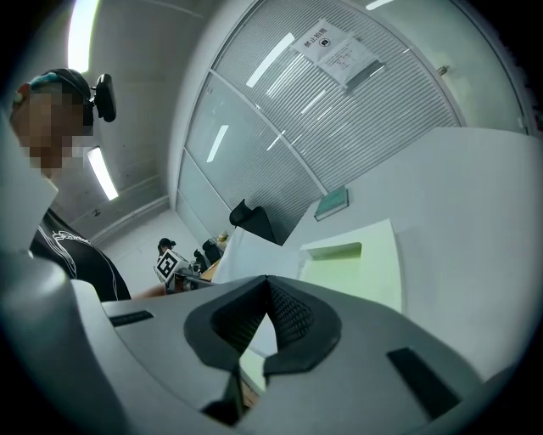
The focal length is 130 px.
Work out whether the spot at pixel <155, 200> or the spot at pixel <305, 223> is the more distant one.
Answer:
the spot at pixel <155, 200>
Work out whether the spot at pixel <314, 277> or the spot at pixel <366, 250> is the more distant one.
Answer:
the spot at pixel <314, 277>
Work out whether the spot at pixel <286, 196> or the spot at pixel <171, 195> is the more distant one.
Answer:
the spot at pixel <171, 195>
Give the 3D distance separating the spot at pixel <308, 261> and the spot at pixel <171, 195>.
Answer:
140.3 inches
distance the spot at pixel <305, 223> and the spot at pixel <314, 277>
Answer:
17.8 inches
